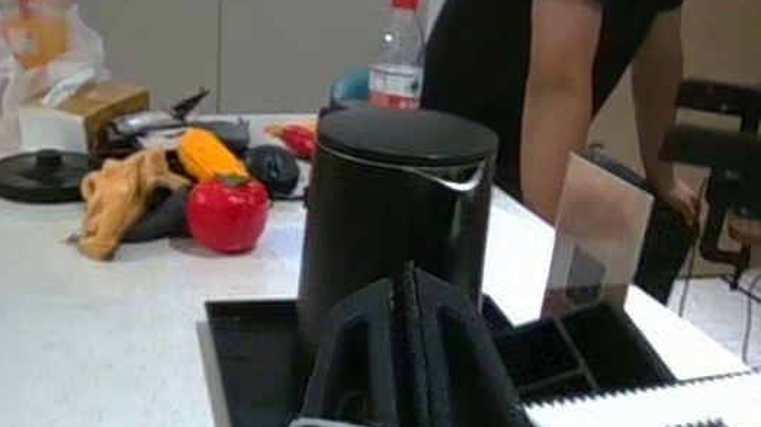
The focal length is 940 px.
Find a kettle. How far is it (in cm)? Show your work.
Location: (401, 183)
Opposite edges: (305, 224), (484, 245)
Span in the image = √((484 − 305)² + (245 − 224)²) = 180 px
Real span ≈ 11.4 cm
Distance from the camera = focal length × real span / span in the image = 940 × 11.4 / 180 = 59.5 cm
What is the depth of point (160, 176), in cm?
93.6
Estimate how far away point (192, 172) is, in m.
1.02
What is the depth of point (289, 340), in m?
0.73
